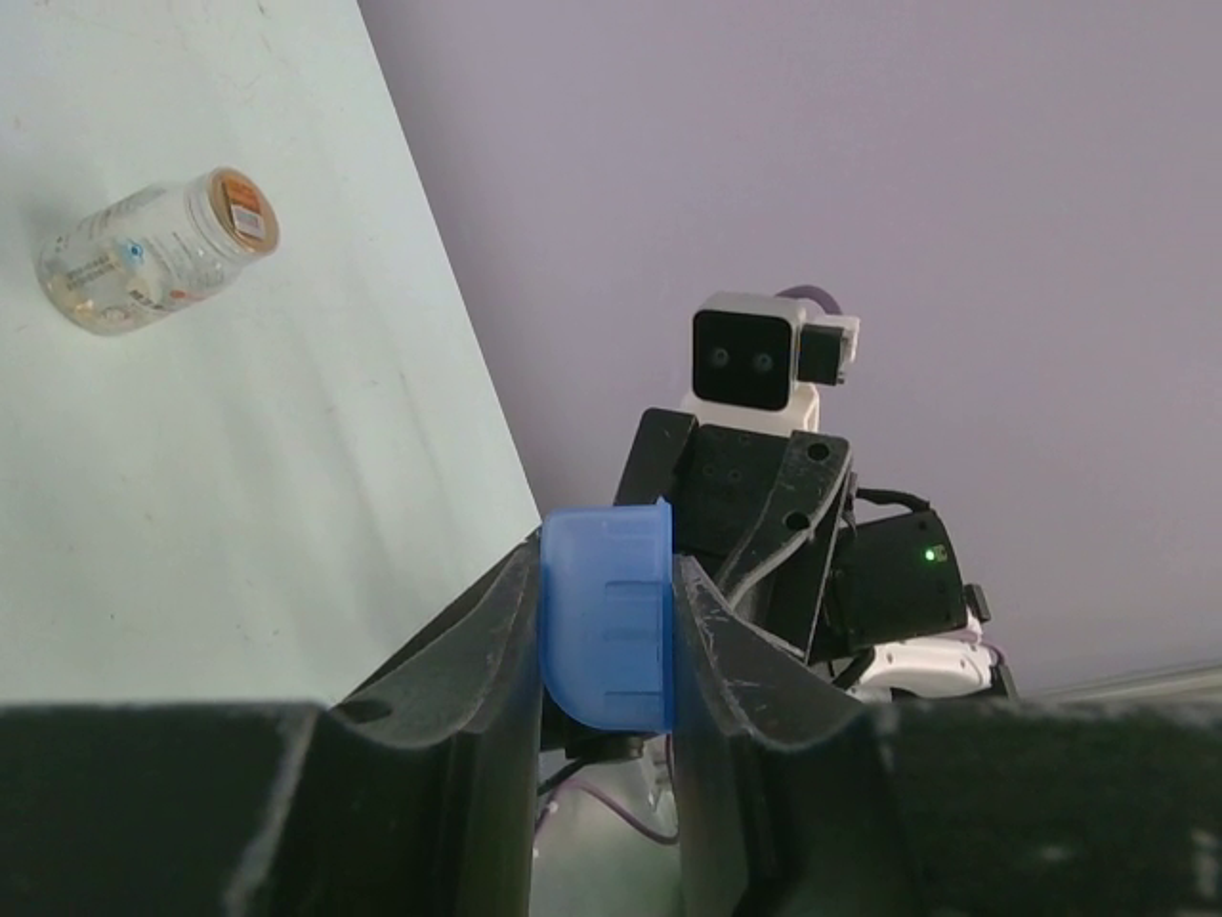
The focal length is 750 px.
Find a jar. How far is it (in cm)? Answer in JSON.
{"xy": [167, 247], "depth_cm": 31.1}
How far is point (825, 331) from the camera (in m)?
0.291
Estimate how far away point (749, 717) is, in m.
0.073
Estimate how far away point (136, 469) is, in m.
0.343
